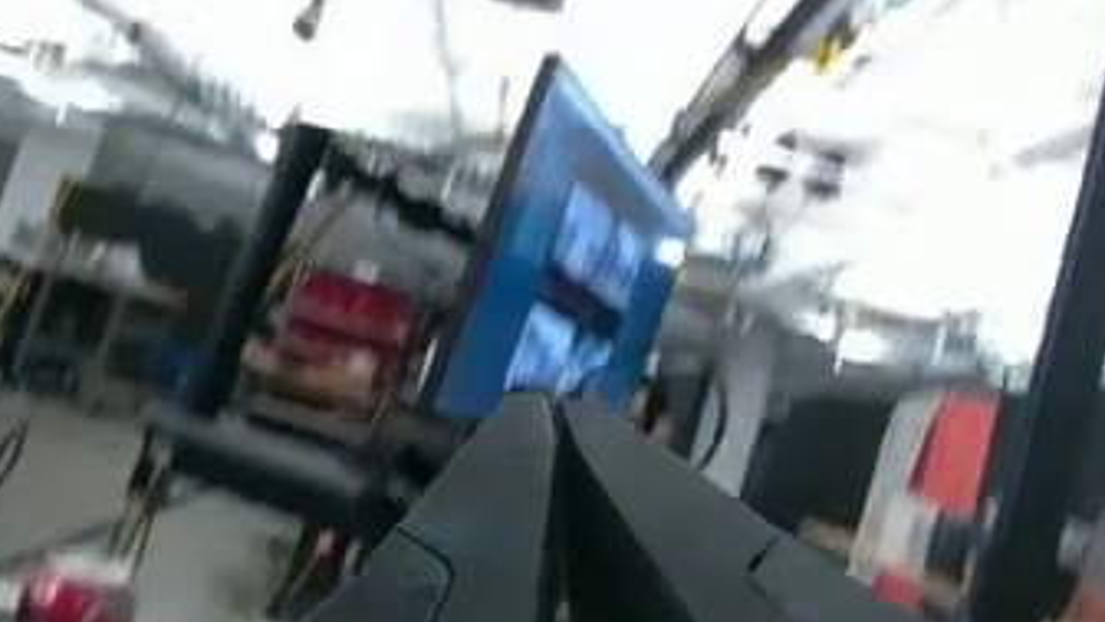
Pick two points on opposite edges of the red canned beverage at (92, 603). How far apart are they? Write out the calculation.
Actual size ≈ 5.9 cm
Edge pixels: (24, 603), (133, 603)
Apparent size = 133 - 24 = 109 px
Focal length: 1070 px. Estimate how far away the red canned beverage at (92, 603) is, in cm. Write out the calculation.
Distance from the camera = focal length × actual size / apparent size = 1070 × 5.9 / 109 = 57.9 cm
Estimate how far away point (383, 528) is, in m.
1.076
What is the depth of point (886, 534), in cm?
315.7
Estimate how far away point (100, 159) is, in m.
5.162
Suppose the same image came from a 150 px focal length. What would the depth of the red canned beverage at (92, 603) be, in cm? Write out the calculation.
Distance from the camera = focal length × actual size / apparent size = 150 × 5.9 / 109 = 8.1 cm
